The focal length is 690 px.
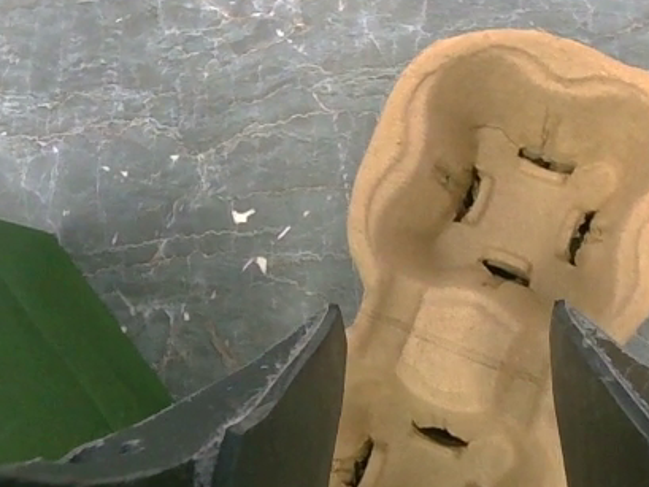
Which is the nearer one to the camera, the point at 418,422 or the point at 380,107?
the point at 418,422

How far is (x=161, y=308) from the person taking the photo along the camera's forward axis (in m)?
0.34

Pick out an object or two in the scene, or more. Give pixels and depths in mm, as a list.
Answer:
- tray (530,148): 255 mm

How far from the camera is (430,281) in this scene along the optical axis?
0.23 m

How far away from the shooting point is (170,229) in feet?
1.13

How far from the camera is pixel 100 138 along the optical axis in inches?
14.32

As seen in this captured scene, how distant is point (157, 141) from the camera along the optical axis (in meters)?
0.35

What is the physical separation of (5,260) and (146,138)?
87 millimetres

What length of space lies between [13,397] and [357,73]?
0.637 feet

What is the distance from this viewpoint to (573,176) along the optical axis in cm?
25.0

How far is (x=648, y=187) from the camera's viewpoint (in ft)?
0.68

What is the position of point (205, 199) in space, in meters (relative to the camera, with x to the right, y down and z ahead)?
(-0.054, -0.021, 0.341)

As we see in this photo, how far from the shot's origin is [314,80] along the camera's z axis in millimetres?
335

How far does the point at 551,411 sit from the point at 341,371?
92 mm

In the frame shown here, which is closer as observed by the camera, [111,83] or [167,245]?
[167,245]

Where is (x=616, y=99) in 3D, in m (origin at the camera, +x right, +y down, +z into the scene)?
(0.096, -0.048, 0.213)

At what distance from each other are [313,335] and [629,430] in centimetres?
6.1

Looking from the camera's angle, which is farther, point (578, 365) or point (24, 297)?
point (24, 297)
